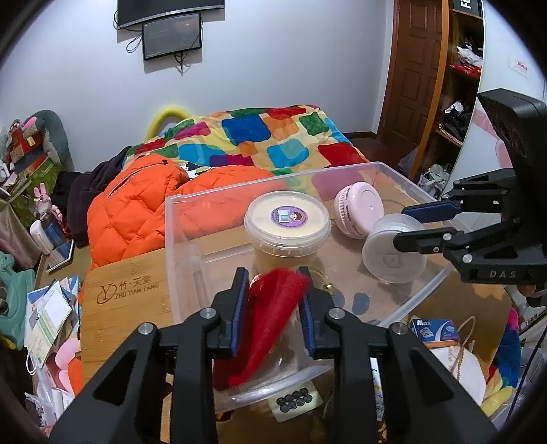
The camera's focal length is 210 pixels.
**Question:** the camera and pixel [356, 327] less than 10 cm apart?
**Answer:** Yes.

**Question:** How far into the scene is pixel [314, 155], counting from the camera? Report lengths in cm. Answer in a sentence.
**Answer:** The depth of pixel [314, 155] is 63 cm.

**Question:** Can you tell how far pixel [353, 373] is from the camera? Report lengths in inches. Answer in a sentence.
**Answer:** The distance between the lens and pixel [353, 373] is 2 in.

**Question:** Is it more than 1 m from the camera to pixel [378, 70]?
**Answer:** Yes.

